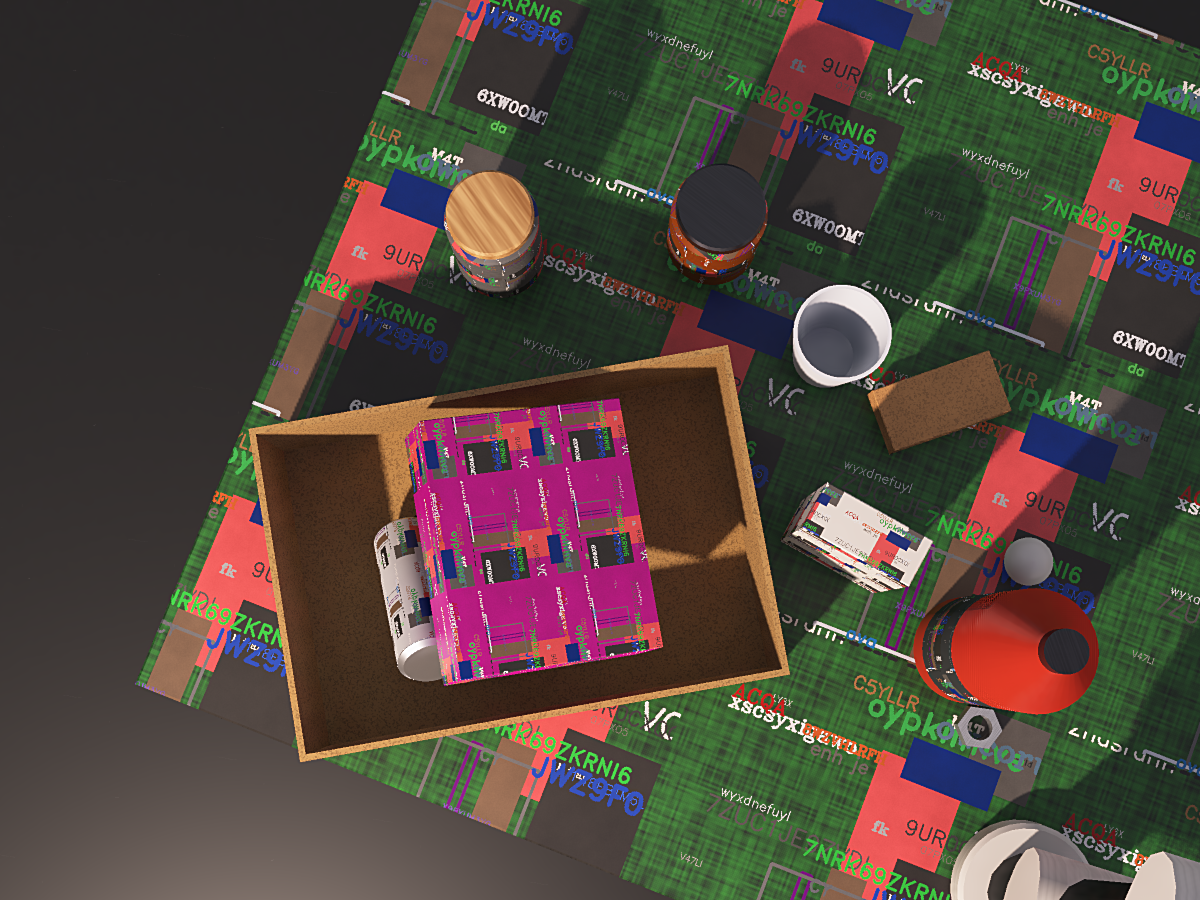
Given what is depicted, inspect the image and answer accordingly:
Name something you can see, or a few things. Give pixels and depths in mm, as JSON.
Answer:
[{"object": "can", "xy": [407, 599], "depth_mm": 1329}, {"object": "ball", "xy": [1028, 561], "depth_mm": 1396}]

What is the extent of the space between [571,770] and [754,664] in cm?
17.6

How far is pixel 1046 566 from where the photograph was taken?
1398mm

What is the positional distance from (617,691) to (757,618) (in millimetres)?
132

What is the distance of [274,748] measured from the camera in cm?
212.0

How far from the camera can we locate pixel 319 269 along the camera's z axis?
1463 millimetres

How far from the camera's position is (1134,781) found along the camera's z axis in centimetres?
141.4

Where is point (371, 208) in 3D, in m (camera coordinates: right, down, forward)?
(-0.197, -0.208, 1.469)

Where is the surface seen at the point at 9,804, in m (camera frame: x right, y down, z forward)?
(-0.733, 0.440, 2.112)

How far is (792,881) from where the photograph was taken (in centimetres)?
140.5

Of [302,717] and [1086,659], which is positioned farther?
[302,717]

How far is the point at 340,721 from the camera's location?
1417 millimetres

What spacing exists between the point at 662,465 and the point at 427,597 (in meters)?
0.241

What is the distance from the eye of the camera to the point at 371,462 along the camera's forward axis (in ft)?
4.729

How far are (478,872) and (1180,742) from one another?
3.194 ft

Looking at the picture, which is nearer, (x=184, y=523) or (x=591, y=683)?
(x=591, y=683)

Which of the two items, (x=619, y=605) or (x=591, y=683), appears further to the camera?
(x=591, y=683)

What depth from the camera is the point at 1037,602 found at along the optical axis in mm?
1180
